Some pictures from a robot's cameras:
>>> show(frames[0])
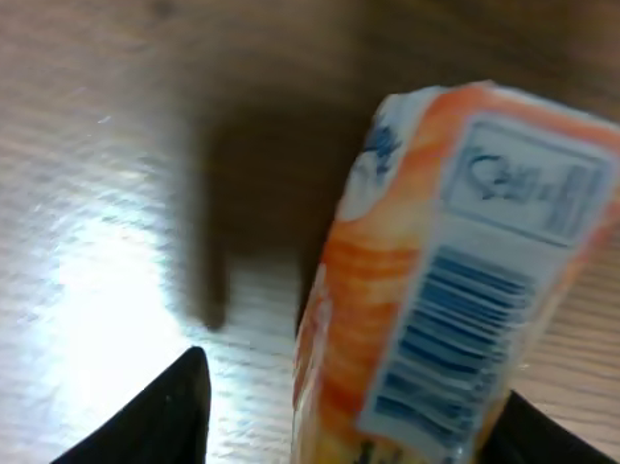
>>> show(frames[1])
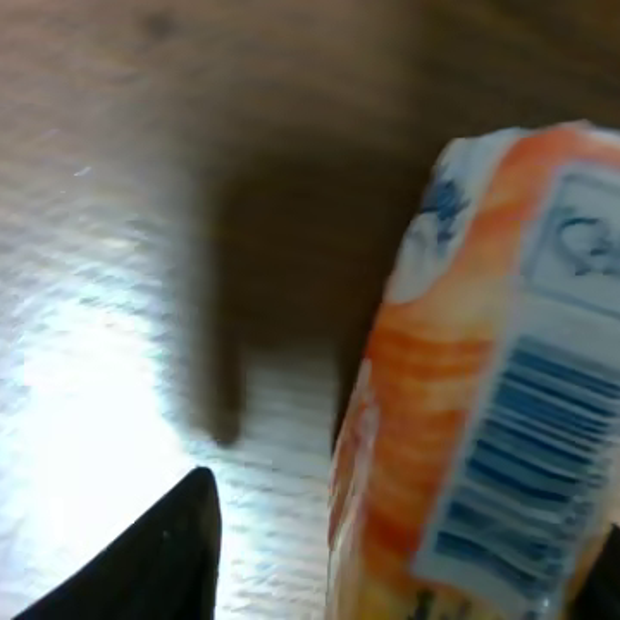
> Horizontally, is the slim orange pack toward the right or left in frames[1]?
Right
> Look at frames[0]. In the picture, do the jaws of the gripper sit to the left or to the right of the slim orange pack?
Left
